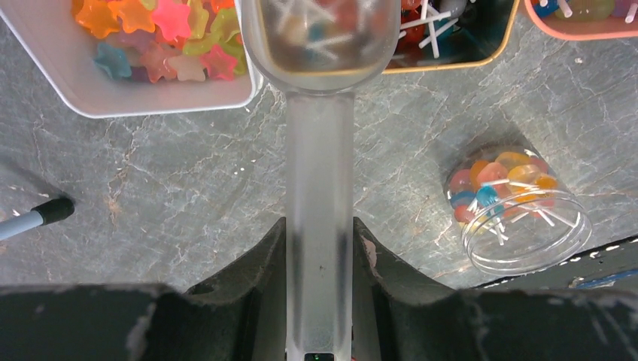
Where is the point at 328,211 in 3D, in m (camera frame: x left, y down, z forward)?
(-0.001, 0.011, 0.114)

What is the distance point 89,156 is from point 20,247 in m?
0.18

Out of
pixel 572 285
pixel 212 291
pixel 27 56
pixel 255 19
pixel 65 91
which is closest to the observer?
pixel 212 291

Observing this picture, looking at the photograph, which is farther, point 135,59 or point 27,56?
point 27,56

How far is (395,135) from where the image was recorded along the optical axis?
24.4 cm

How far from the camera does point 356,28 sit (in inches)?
3.74

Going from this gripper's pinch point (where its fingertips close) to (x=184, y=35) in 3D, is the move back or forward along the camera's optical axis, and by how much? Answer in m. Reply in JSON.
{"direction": "forward", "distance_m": 0.024}

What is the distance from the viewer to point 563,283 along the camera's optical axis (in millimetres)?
377

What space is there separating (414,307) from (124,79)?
0.677 ft

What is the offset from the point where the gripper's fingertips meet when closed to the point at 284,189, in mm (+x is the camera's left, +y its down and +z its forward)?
(33, -12, 132)

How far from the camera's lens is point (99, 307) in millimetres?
33

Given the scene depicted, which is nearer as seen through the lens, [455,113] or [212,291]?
[212,291]

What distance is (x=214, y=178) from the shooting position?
0.897 ft

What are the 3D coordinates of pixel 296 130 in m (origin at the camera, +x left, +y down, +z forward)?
(0.010, -0.017, 0.111)

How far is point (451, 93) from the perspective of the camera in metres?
0.22

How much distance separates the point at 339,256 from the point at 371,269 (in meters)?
0.03

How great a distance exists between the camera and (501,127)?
0.781ft

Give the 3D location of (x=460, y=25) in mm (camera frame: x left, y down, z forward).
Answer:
(-75, -86, 177)

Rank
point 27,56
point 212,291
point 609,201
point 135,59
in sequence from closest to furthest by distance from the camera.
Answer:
point 212,291, point 135,59, point 27,56, point 609,201

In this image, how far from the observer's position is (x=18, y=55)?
20.5 cm

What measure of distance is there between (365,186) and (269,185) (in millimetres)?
82

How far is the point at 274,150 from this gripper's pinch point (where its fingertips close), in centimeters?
11.8

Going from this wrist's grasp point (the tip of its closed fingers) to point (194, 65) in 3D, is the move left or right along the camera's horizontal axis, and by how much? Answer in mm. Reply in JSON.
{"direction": "left", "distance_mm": 71}

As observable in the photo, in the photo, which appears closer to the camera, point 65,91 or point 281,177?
point 65,91

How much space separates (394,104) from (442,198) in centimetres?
10.7

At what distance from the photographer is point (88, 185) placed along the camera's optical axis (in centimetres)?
28.0

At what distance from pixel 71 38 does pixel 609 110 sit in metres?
0.34
